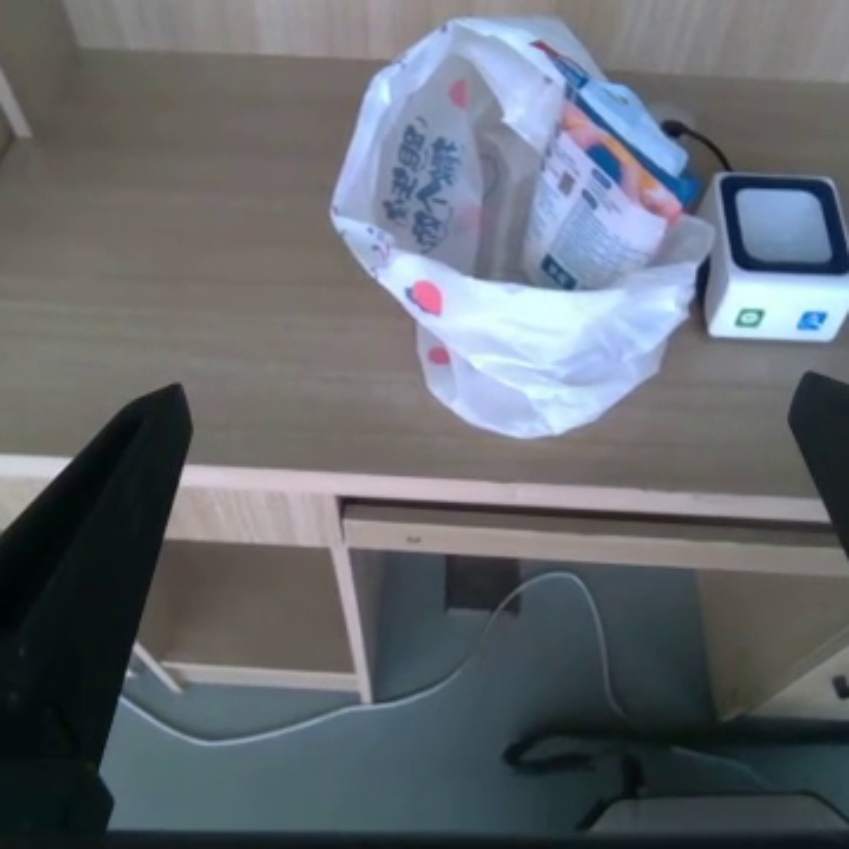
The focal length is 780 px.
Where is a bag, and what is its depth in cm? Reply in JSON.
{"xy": [538, 354], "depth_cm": 47.6}
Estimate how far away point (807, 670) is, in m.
0.840
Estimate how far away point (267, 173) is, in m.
0.666
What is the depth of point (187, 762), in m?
1.054
